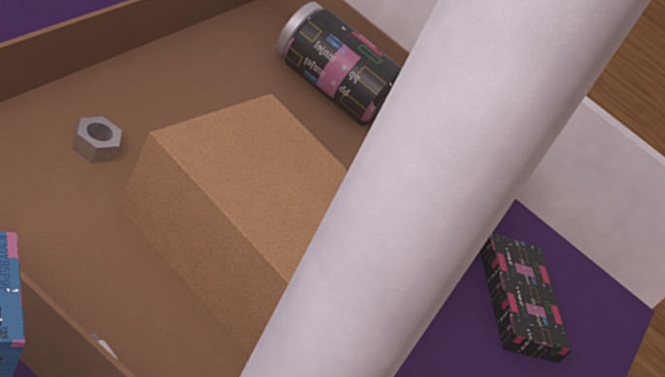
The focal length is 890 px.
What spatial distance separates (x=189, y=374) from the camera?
2.309 feet

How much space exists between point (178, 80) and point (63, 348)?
40.9 centimetres

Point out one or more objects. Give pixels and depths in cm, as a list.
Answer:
- nut [93, 146]: 80.3 cm
- jar [338, 61]: 100.4 cm
- box [234, 206]: 71.9 cm

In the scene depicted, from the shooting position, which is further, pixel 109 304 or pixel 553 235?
pixel 553 235

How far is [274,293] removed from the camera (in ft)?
2.301

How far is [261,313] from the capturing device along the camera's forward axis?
717 mm

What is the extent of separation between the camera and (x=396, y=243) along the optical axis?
0.309 meters

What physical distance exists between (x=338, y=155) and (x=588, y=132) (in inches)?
12.84

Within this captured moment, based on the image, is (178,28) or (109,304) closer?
(109,304)

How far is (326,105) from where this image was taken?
1.048 metres

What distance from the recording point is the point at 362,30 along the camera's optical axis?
1088 millimetres

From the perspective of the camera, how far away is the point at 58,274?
0.714 metres

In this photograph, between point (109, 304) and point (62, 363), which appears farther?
point (109, 304)

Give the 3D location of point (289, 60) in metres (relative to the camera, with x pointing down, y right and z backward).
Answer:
(-0.148, -0.050, -1.034)

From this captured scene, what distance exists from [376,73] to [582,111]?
0.895 ft

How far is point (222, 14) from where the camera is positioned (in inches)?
42.67

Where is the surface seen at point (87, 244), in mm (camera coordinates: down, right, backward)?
(47, -206, -748)

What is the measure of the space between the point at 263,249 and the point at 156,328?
112 millimetres
